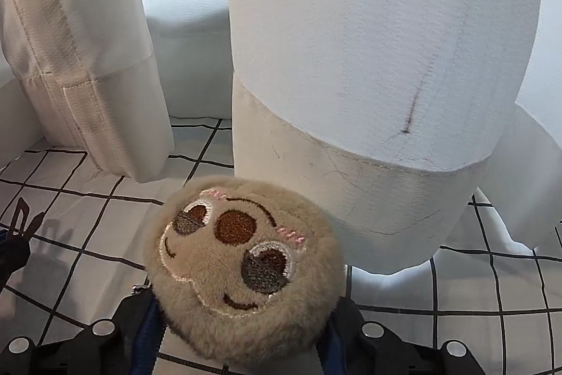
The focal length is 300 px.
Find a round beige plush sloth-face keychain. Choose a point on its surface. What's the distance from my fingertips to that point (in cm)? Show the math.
Where the fingertips would meet: at (240, 282), depth ≈ 12.9 cm
Round beige plush sloth-face keychain: at (246, 274), depth ≈ 8.3 cm
Ahead = object depth − fingertip depth = 8.3 − 12.9 = -4.6 cm
Right of the fingertips ≈ 0.1 cm
Down from the fingertips ≈ -1.5 cm
Straight-line distance = √(ahead² + right² + down²) = √((-4.6)² + 0.1² + (-1.5)²) = 4.8 cm
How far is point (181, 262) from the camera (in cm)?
8.9
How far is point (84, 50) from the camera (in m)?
0.107
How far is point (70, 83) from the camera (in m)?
0.123
